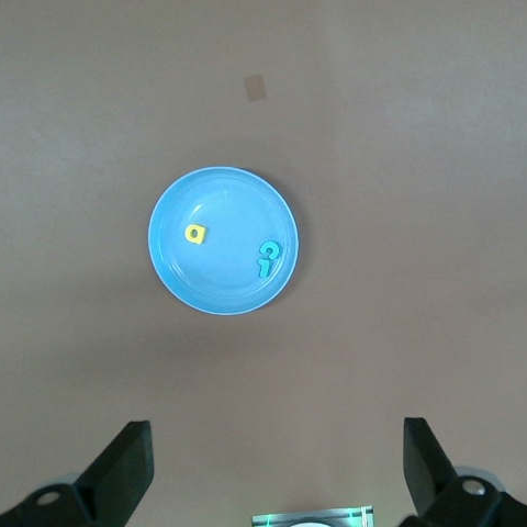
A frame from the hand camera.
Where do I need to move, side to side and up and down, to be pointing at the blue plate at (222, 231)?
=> left by 11 cm, up by 8 cm
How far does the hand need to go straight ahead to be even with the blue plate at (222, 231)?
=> approximately 42 cm
